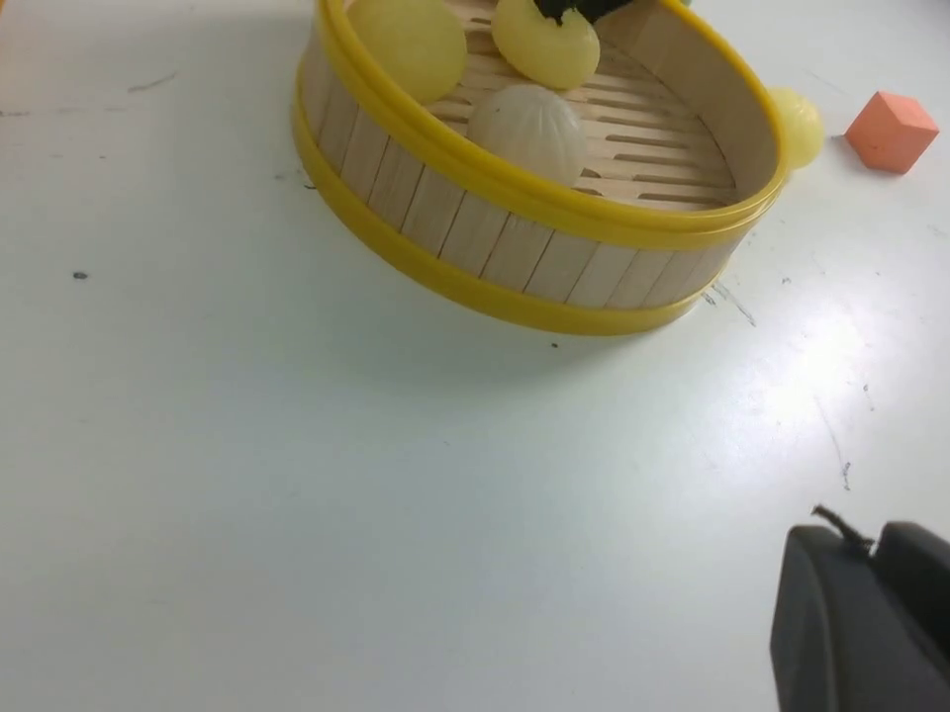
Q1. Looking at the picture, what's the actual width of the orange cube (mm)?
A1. 46

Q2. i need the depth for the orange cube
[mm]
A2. 570

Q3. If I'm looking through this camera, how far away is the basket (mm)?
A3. 350

